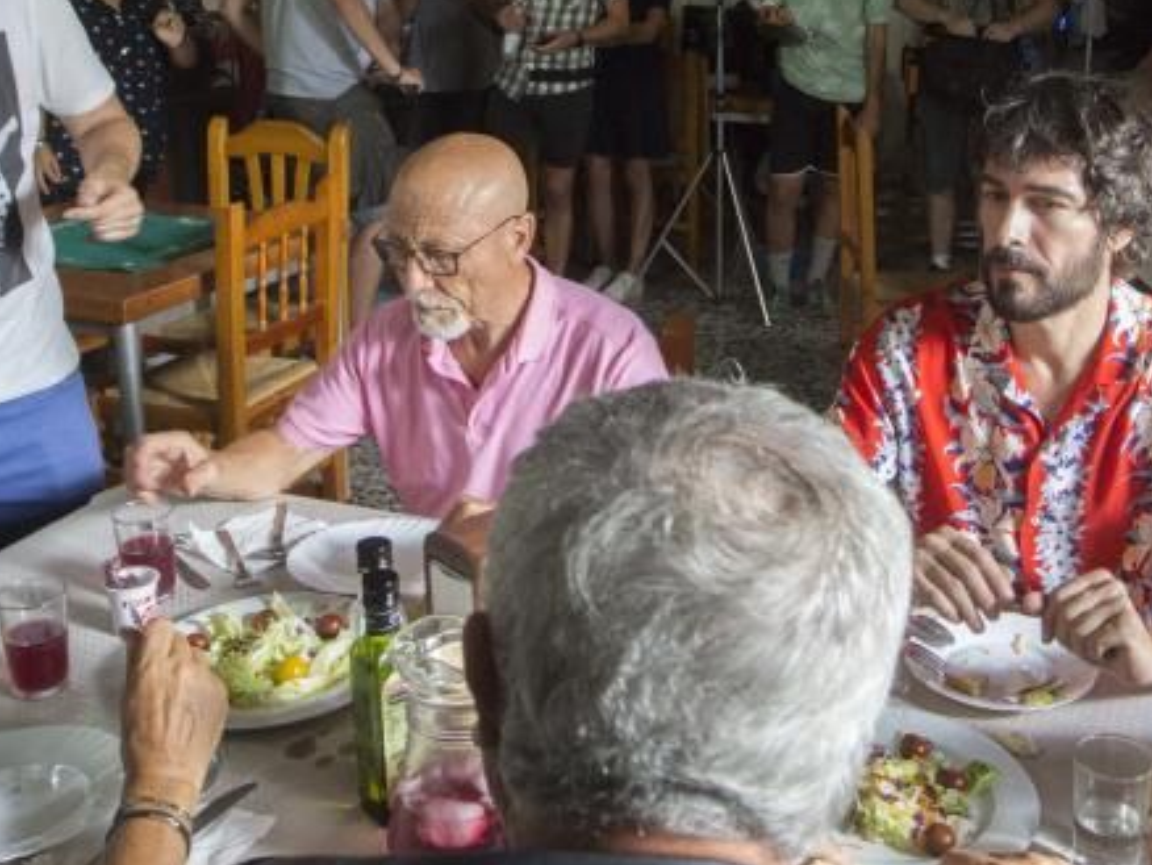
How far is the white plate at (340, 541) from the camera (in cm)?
181.7
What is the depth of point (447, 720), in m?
1.165
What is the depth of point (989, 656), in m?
1.530
